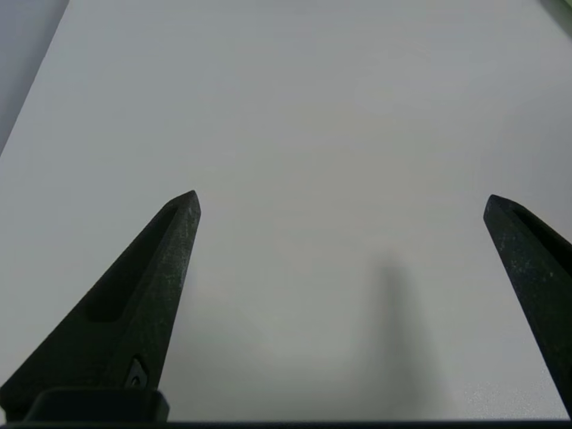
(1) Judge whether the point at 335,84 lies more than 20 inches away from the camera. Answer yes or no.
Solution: No
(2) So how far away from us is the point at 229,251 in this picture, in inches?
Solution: 8 inches
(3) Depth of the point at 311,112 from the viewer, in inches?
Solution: 10 inches
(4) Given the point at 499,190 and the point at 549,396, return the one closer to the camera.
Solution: The point at 549,396
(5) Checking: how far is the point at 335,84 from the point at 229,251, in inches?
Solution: 5 inches
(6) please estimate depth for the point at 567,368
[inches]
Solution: 3 inches
